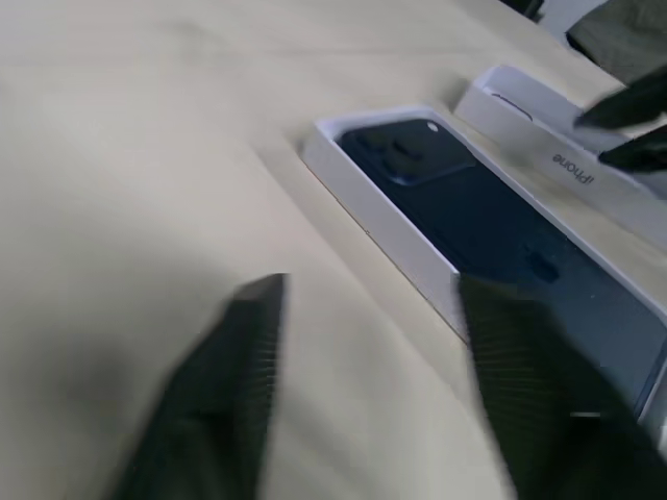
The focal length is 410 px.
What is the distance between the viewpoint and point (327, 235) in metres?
0.169

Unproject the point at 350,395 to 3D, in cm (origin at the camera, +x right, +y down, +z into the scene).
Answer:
(0.5, 4.4, 12.3)

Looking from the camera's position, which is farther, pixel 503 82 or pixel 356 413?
pixel 503 82

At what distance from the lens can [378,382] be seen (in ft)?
0.426

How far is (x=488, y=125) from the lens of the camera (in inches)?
11.75

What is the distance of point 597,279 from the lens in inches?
7.51

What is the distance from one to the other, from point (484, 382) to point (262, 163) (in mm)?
137

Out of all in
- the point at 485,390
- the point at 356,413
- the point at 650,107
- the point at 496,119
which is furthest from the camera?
the point at 496,119

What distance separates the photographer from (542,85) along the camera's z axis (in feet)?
1.127

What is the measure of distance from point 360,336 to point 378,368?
13 millimetres

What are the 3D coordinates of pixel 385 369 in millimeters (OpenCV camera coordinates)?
(16, 39, 134)

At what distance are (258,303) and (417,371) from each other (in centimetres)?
8.0

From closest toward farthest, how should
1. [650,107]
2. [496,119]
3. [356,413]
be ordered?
[356,413]
[650,107]
[496,119]

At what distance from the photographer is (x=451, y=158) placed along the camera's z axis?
0.689 feet

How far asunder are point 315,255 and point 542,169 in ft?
0.690

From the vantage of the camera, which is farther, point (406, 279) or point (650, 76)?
point (650, 76)

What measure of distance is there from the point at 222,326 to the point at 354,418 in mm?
63

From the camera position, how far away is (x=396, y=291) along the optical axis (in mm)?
161

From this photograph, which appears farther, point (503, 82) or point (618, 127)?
point (503, 82)

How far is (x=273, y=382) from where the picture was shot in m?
0.083

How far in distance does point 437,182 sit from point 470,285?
10.2 cm

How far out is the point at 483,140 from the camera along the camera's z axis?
293 millimetres

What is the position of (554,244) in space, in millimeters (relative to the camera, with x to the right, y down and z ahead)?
(110, -3, 202)
